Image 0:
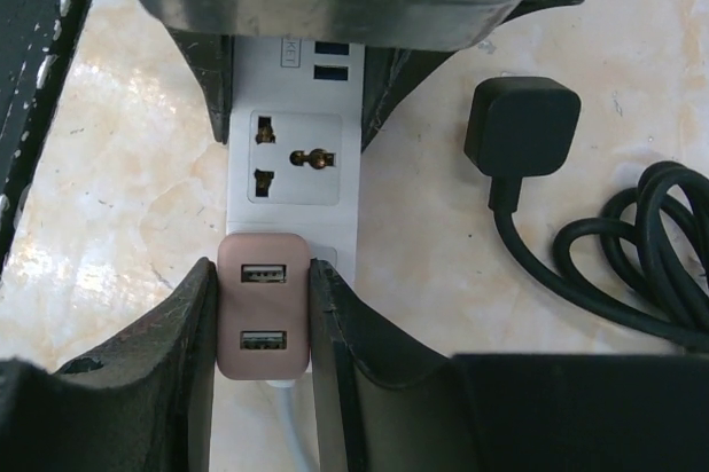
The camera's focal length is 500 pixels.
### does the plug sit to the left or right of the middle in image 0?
Right.

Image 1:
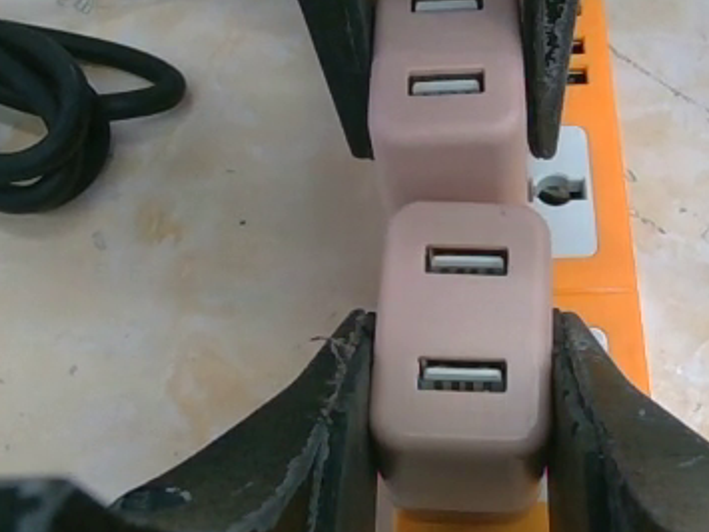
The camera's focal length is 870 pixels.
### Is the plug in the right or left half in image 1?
Right.

